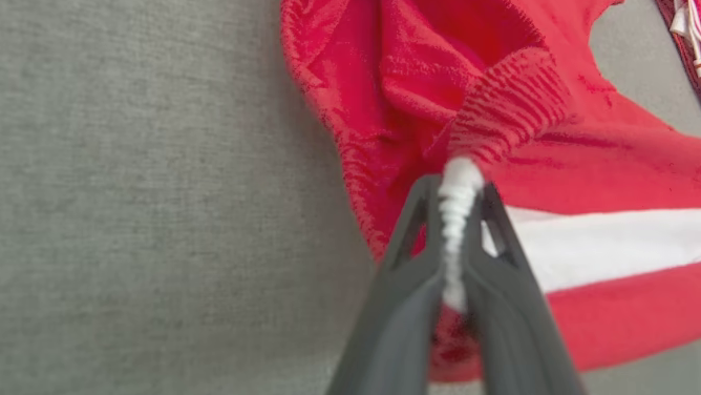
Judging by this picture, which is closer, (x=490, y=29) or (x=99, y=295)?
(x=99, y=295)

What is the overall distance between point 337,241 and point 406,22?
0.288ft

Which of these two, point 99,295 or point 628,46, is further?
point 628,46

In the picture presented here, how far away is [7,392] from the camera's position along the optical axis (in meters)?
0.136

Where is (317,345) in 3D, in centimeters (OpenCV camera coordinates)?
(-1.0, 4.7, 17.5)

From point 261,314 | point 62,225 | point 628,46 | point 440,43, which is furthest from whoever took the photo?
point 628,46

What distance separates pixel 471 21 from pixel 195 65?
0.109 metres

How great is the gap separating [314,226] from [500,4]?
118mm

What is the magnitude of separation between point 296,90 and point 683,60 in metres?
0.409

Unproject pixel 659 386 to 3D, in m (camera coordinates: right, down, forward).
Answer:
(0.177, 0.111, 0.276)

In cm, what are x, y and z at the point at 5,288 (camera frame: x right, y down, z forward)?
(-7.8, 2.1, 13.9)

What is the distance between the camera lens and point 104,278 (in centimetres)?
14.9

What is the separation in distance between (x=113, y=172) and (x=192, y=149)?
2.2cm

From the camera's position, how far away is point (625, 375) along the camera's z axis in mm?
258

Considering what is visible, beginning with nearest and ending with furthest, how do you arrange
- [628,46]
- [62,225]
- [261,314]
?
1. [62,225]
2. [261,314]
3. [628,46]

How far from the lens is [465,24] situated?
20.8cm

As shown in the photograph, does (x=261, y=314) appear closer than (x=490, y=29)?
Yes

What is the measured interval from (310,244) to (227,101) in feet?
0.174

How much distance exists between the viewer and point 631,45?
35.5 centimetres

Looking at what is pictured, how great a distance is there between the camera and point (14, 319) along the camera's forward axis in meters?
0.139

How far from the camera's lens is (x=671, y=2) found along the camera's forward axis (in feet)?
1.400

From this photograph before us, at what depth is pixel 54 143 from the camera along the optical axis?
14.8 centimetres

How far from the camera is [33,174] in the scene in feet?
0.474
